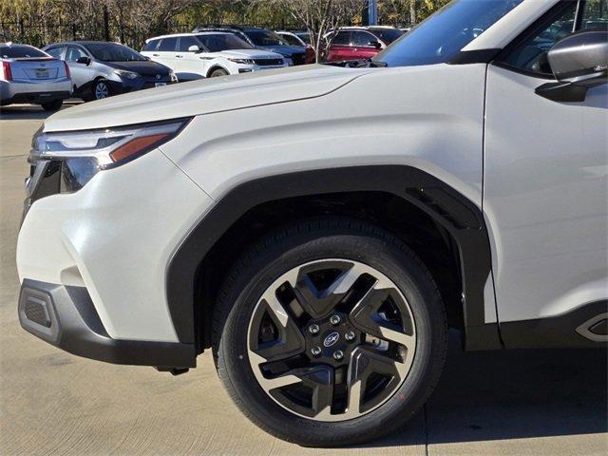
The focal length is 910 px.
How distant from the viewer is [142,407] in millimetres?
3957

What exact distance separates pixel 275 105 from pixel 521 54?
3.06 ft

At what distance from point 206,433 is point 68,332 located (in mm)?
745

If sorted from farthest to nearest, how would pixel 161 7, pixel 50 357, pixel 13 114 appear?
pixel 161 7 > pixel 13 114 > pixel 50 357

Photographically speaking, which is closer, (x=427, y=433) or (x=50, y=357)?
(x=427, y=433)

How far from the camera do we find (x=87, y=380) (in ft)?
14.0

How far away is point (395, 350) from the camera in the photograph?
3398mm

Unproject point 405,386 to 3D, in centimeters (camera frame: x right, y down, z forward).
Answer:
(38, 59, 338)

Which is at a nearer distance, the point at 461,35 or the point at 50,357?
the point at 461,35

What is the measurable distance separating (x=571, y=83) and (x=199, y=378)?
2155mm

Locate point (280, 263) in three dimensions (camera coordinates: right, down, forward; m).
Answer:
(-0.08, 0.13, 3.25)

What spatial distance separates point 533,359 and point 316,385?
1498mm

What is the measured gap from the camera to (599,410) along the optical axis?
3.84 m

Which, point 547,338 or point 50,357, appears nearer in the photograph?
point 547,338

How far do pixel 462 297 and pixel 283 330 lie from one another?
0.67 metres

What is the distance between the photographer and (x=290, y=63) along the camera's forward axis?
2394 cm

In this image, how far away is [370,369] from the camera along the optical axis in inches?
132

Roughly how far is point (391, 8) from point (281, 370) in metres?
40.0

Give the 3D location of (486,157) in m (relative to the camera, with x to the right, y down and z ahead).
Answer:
(0.64, -0.25, 3.16)

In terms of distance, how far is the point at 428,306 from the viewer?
3297mm

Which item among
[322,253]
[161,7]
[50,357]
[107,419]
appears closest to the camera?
[322,253]

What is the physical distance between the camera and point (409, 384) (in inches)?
133

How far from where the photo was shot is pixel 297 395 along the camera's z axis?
135 inches
